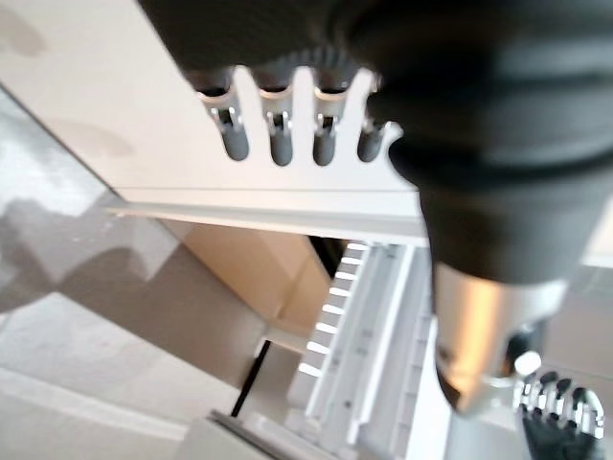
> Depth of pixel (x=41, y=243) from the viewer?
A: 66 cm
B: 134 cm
A: 66 cm
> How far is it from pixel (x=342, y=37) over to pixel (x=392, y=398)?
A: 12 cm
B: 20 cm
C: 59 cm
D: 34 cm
D: 34 cm
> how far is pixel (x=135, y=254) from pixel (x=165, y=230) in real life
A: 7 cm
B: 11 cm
B: 11 cm
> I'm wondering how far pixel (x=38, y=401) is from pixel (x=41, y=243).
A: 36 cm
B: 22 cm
A: 36 cm
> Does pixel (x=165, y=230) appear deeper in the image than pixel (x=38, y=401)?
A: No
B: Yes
B: Yes
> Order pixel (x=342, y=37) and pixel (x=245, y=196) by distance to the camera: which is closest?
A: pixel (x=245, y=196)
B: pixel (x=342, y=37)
B: pixel (x=342, y=37)
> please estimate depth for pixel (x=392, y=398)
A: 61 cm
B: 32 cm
B: 32 cm
